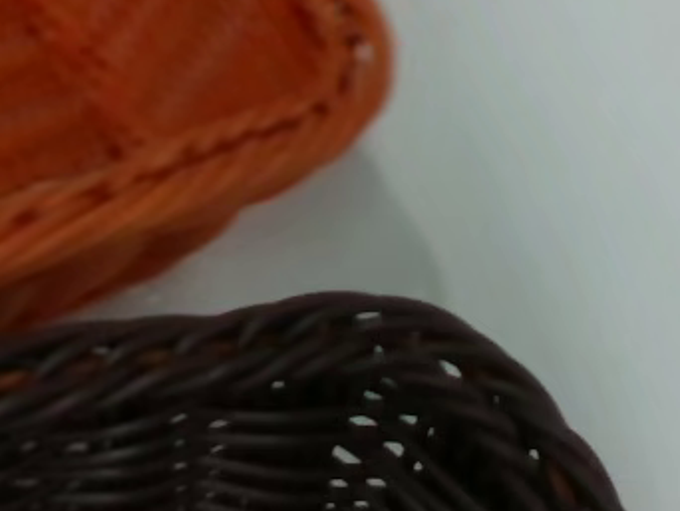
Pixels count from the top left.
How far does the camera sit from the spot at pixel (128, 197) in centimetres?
21.1
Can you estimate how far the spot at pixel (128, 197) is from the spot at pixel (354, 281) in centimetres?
11.9
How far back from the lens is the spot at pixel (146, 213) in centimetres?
21.2
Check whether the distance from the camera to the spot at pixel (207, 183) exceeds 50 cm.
No
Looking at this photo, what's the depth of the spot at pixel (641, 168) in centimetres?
36.3
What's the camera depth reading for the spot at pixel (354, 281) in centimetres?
32.1
